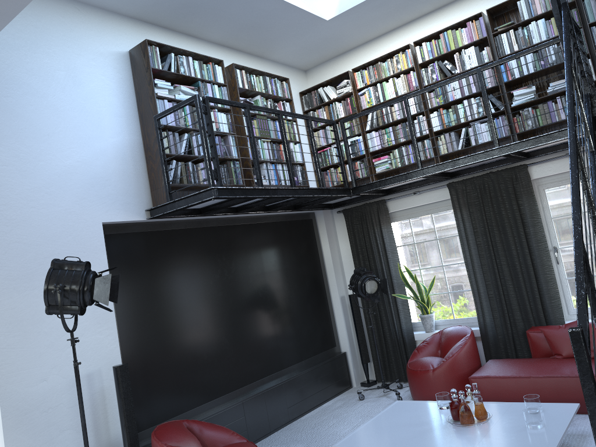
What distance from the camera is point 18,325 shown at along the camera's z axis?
381 cm

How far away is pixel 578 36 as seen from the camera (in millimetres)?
4578

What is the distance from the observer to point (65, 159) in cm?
438

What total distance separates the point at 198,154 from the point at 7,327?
2.33 m

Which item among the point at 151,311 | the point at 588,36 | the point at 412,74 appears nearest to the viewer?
the point at 151,311

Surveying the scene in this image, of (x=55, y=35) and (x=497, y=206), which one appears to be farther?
(x=497, y=206)

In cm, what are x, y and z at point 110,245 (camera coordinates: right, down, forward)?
(-170, 39, 467)

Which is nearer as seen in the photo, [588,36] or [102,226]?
[102,226]

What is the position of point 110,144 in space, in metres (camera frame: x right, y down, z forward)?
(-1.73, -0.54, 4.76)

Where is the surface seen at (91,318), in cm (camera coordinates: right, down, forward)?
(-170, 96, 426)

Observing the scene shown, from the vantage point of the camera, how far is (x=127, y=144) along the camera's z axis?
193 inches

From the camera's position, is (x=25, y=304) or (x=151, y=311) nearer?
(x=25, y=304)

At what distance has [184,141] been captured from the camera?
514cm

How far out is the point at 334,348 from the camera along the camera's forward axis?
6.94 m

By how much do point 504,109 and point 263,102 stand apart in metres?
2.75

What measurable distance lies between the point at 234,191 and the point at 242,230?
1540 mm

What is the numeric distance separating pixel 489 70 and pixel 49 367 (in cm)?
522

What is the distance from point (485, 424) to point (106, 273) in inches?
133

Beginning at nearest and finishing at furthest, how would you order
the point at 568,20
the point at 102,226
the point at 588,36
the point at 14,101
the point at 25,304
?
the point at 568,20
the point at 25,304
the point at 14,101
the point at 102,226
the point at 588,36

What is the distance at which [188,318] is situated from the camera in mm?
5166

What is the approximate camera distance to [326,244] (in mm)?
7180

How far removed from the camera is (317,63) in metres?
7.45

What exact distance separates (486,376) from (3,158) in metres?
4.73
